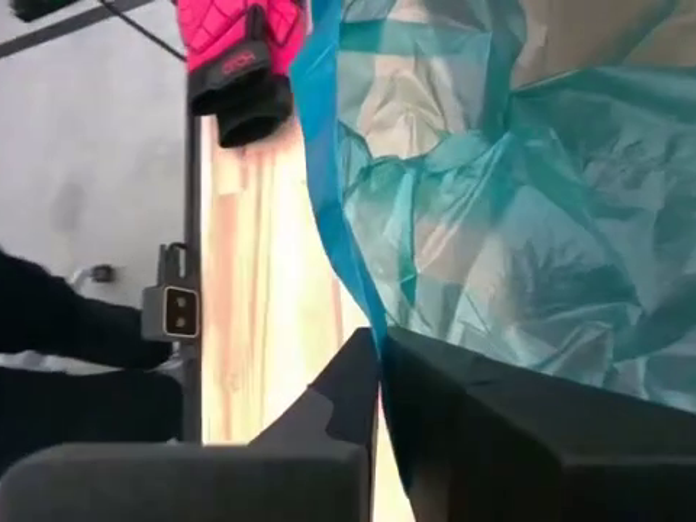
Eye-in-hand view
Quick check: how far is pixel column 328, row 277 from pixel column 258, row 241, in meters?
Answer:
Around 0.081 m.
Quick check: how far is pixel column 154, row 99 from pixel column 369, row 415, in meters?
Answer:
Around 1.710 m.
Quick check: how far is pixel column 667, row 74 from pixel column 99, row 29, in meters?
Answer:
Around 1.962 m.
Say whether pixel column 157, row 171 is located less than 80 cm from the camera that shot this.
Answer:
nope
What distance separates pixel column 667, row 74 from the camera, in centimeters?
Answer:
It's roughly 26.5 cm from the lens.
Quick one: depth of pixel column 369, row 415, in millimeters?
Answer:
66 mm, roughly.
